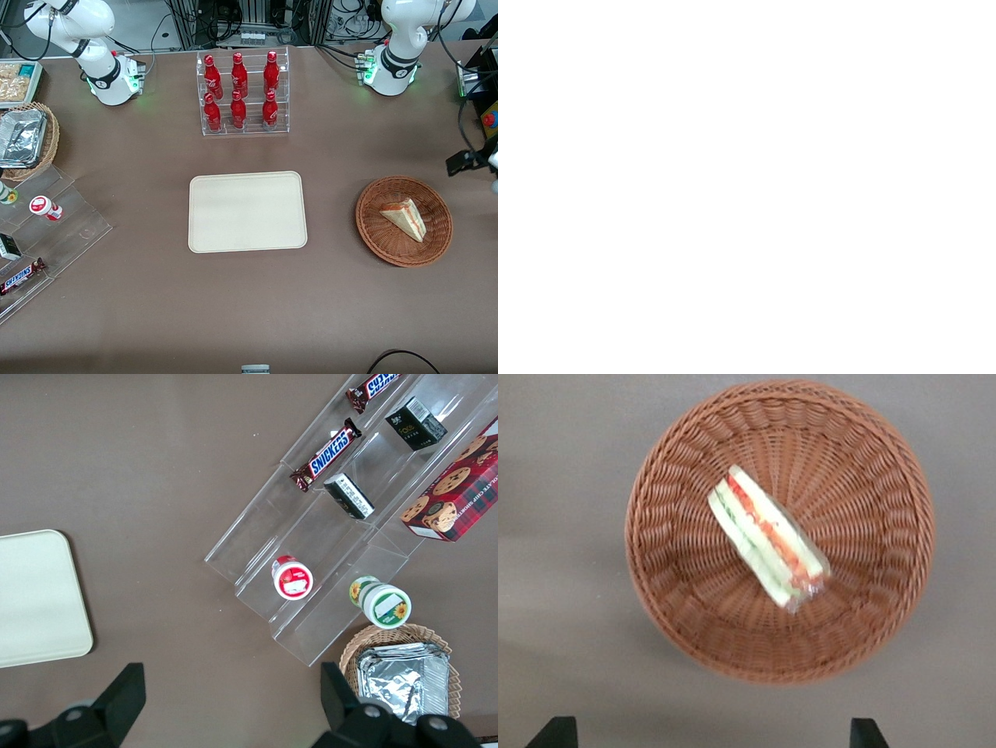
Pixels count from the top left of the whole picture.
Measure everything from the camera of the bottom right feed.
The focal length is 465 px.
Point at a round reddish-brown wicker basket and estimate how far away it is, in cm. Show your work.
Position in the image: (665, 522)
Edge pixels: (685, 650), (875, 412)
Size in pixels = √((875 - 685)² + (650 - 412)²) = 305 px
Actual size ≈ 28.8 cm
Depth = focal length · actual size / size in pixels = 465 · 28.8 / 305 = 43.9 cm
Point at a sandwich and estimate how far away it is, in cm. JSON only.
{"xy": [767, 536], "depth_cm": 39.7}
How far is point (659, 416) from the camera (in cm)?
47.1
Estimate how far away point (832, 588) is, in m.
0.49
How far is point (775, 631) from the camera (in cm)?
50.5
